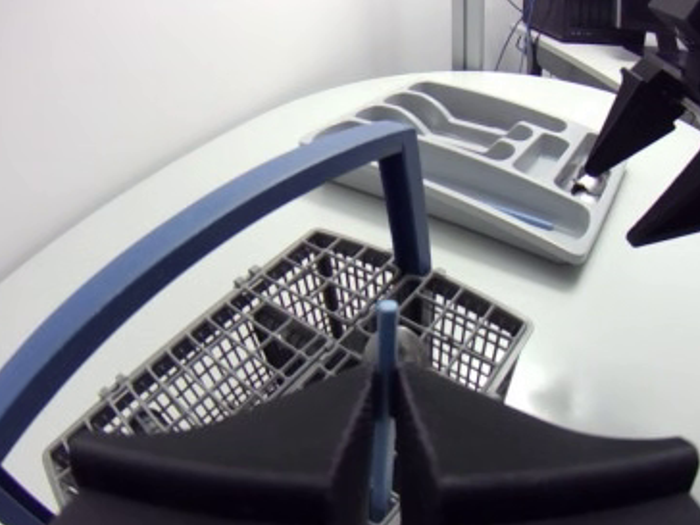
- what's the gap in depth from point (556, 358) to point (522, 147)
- 171 mm
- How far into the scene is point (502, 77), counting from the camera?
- 826 mm
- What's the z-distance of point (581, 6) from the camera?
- 1003 mm
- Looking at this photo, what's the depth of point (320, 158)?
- 142 mm
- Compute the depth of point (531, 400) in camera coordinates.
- 289 mm
